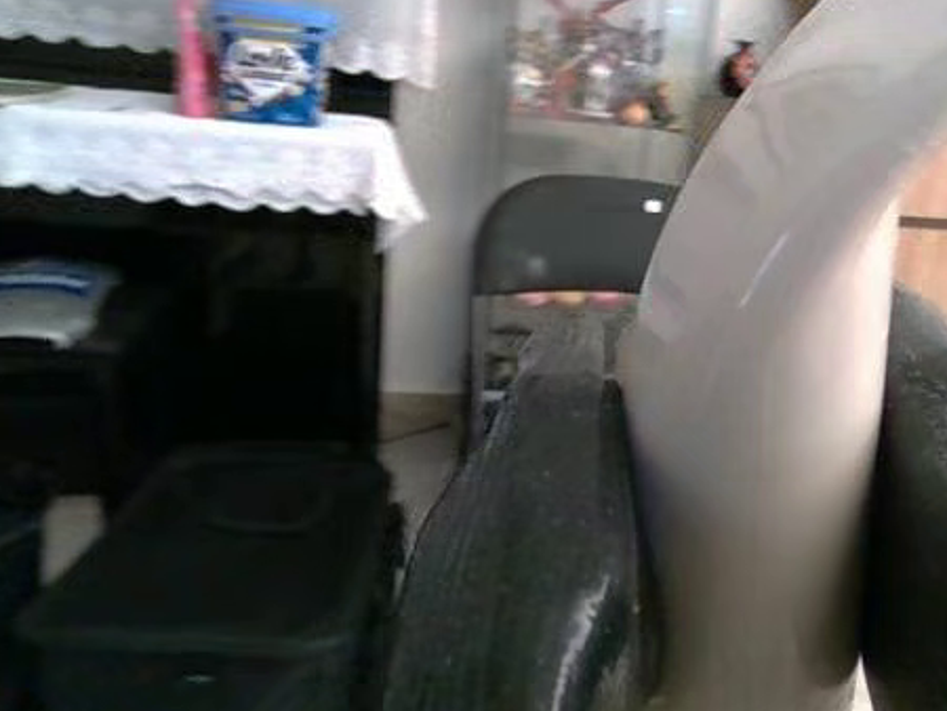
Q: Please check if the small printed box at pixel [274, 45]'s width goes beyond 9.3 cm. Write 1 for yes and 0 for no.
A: 1
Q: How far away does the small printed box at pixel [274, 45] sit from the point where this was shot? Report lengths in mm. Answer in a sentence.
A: The small printed box at pixel [274, 45] lies at roughly 1165 mm from the camera.
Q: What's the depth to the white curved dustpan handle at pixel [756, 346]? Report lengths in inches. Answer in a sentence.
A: From the lens, the white curved dustpan handle at pixel [756, 346] is about 2.3 in away.
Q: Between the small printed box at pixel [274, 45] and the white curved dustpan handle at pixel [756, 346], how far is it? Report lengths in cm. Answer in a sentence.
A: The estimated distance from the small printed box at pixel [274, 45] to the white curved dustpan handle at pixel [756, 346] is 124.4 cm.
